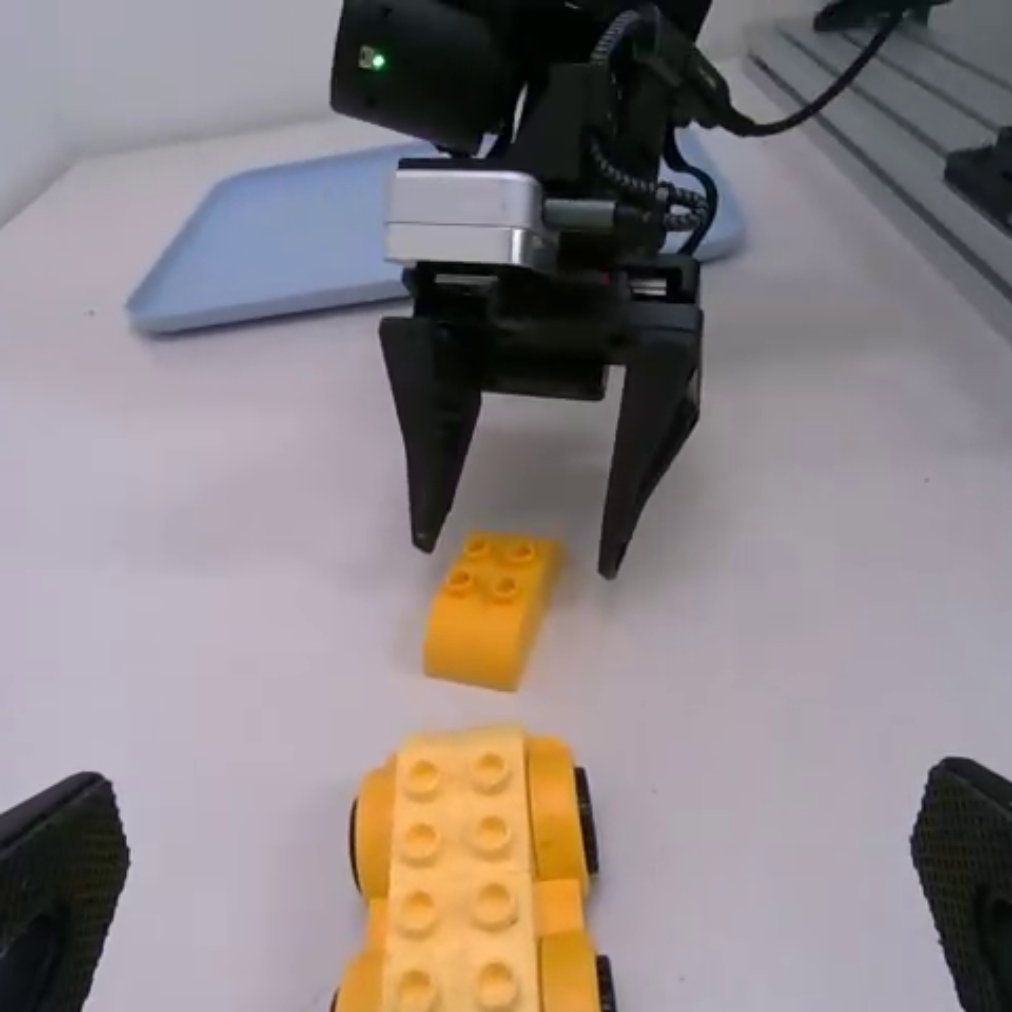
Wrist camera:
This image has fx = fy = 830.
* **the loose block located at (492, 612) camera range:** 10.3 in
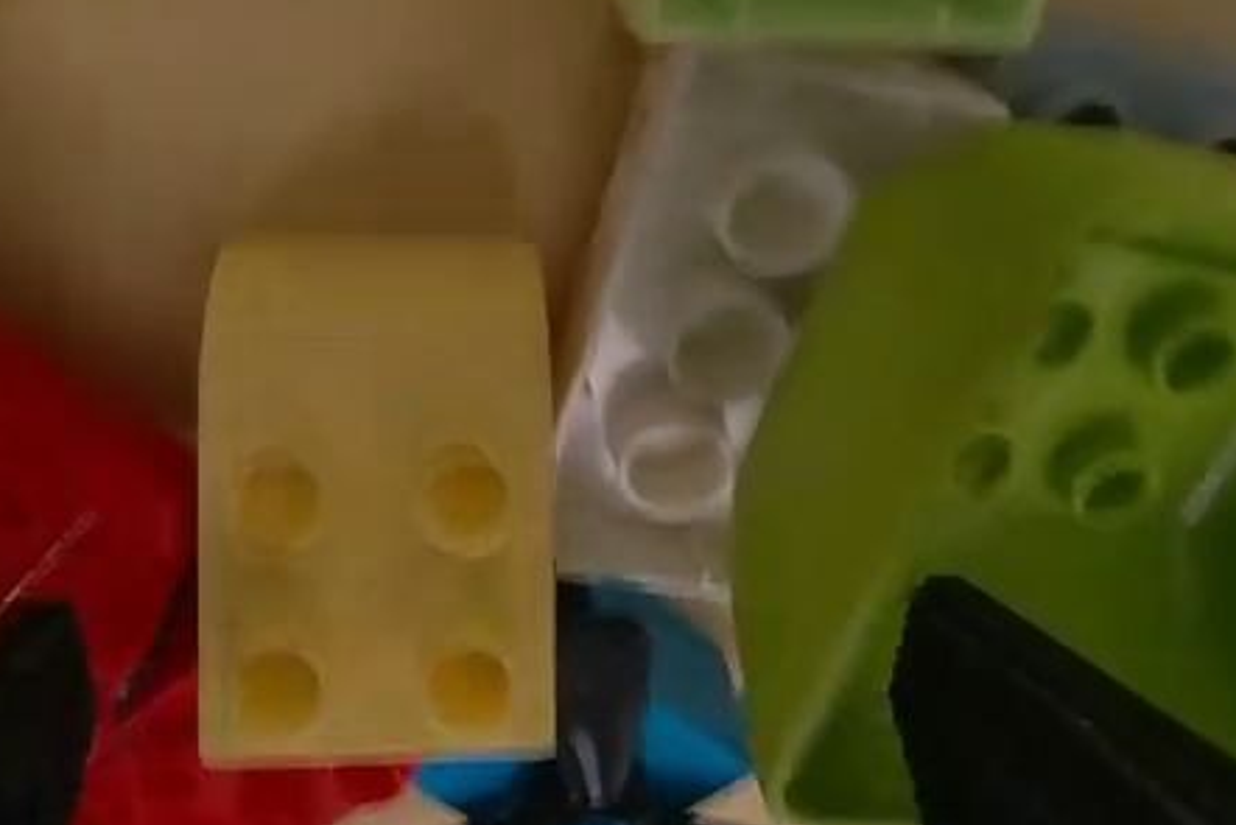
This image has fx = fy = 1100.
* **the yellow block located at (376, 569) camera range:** 4.0 in
